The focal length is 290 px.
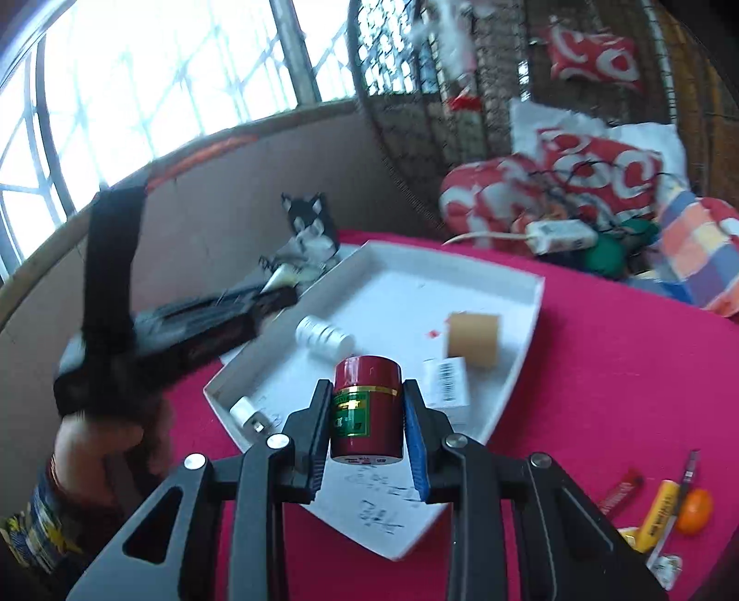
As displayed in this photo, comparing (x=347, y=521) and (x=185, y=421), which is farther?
(x=185, y=421)

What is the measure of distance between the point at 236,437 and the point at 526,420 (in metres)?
0.253

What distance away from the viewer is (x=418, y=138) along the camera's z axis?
522mm

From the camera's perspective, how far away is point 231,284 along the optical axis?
0.488 m

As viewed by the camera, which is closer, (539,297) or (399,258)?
(539,297)

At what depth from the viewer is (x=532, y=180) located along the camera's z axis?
1.557 ft

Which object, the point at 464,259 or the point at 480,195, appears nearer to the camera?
the point at 464,259

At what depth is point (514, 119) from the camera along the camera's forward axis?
599 mm

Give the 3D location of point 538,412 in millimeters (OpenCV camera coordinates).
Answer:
(149, 87, 204)

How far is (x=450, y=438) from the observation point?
78mm

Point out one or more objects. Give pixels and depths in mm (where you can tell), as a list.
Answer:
- orange [693,511]
- white plug [246,411]: 242 mm
- tray [504,377]
- white barcode box [445,383]: 216 mm
- white ribbed bottle [323,336]: 287 mm
- dark red canister [366,411]: 99 mm

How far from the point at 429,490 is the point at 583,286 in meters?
0.363

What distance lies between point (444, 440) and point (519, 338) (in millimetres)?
234

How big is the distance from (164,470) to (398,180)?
49.3 centimetres

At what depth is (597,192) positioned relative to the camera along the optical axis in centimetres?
48.0

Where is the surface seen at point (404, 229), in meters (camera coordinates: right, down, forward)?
(0.122, -0.267, 0.898)

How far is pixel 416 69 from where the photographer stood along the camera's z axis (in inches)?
18.74

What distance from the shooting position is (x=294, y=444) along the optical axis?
0.255 ft
